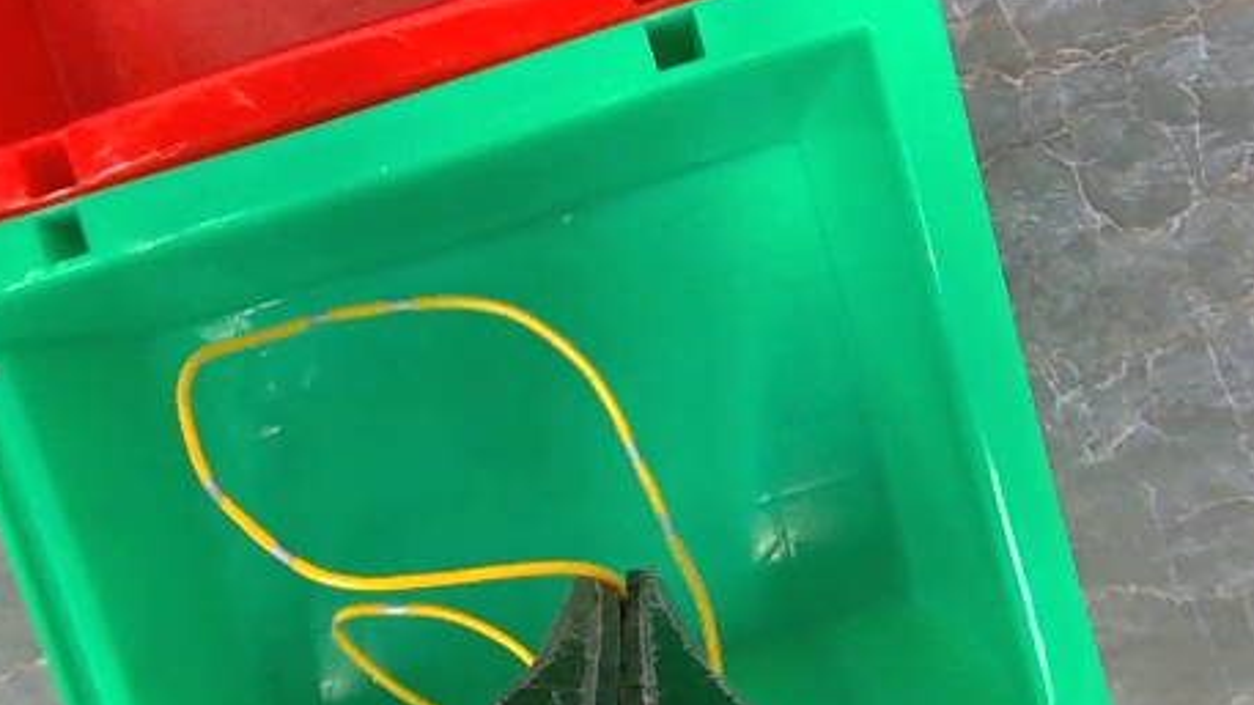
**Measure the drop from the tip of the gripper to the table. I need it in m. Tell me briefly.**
To bring its tips level with the table, the hand must descend 0.082 metres.

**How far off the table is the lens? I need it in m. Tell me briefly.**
The lens's height over the table is 0.228 metres.

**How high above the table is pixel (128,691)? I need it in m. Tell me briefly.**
Relative to the table, the height of pixel (128,691) is 0.045 metres.

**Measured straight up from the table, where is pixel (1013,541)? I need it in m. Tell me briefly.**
Relative to the table, the height of pixel (1013,541) is 0.080 metres.

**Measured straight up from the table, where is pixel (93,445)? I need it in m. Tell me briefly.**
Pixel (93,445) is 0.033 metres above the table.

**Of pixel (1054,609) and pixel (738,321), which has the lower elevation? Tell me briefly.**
The one that's lower is pixel (738,321).

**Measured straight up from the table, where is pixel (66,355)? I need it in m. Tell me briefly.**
Pixel (66,355) is 0.033 metres above the table.

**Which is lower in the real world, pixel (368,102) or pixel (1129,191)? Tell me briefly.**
Of pixel (368,102) and pixel (1129,191), pixel (1129,191) is lower.

